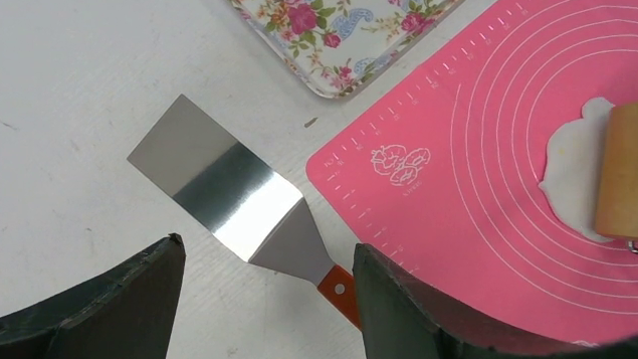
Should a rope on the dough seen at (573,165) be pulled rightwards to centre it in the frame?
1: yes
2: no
2
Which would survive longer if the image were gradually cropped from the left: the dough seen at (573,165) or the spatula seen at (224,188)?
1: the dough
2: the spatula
1
